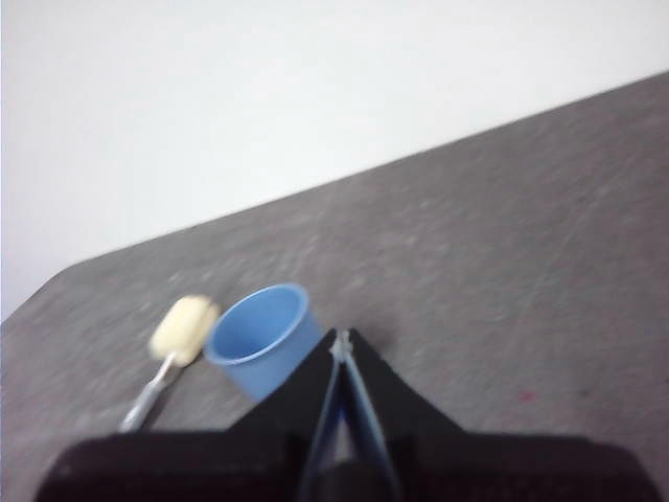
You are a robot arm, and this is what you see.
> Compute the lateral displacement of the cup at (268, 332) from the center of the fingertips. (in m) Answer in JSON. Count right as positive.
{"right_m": -0.059}
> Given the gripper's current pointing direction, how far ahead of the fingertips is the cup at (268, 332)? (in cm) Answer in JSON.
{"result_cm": 21.4}
